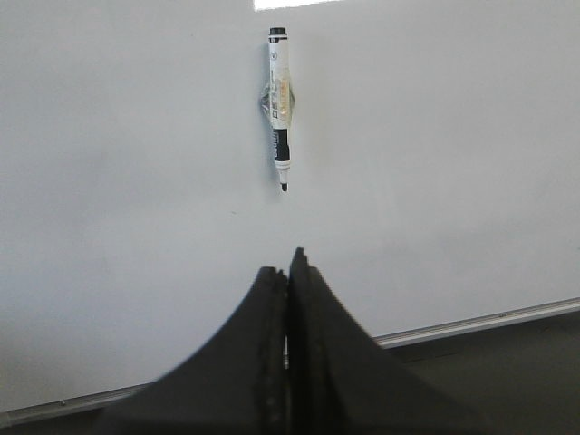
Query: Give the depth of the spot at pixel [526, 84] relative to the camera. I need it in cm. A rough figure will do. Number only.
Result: 41
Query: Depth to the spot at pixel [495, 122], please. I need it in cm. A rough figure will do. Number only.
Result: 42
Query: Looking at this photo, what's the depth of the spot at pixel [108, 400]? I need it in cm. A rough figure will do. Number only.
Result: 47
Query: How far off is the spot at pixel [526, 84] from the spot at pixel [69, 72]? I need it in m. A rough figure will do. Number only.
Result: 0.40
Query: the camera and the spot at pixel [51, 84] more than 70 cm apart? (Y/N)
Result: N
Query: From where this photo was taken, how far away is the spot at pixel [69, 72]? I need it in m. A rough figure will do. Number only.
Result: 0.36
